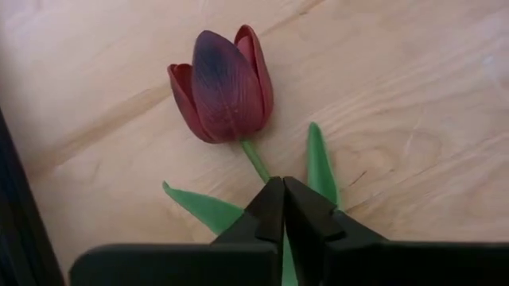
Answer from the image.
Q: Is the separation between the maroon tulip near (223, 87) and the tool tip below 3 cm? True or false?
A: False
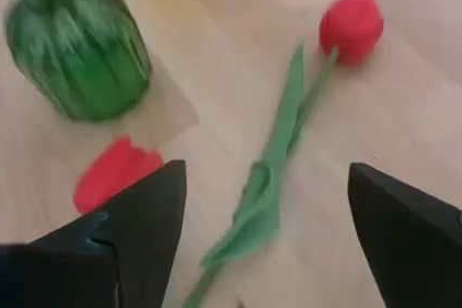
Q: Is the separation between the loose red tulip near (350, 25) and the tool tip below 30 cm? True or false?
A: True
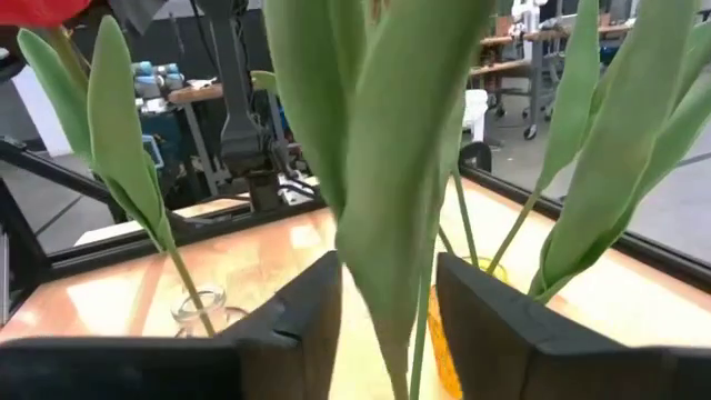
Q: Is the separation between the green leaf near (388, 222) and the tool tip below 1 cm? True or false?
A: False
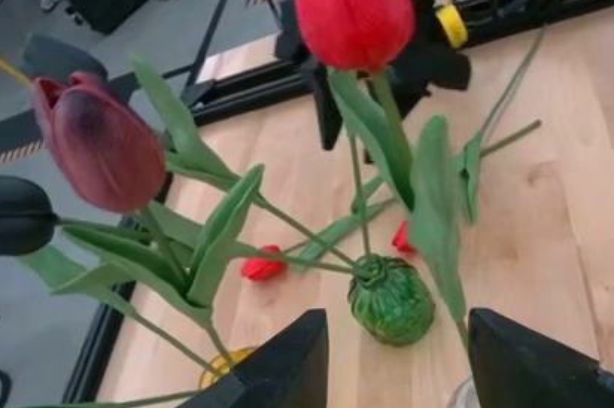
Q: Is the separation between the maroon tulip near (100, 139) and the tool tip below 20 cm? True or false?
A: True
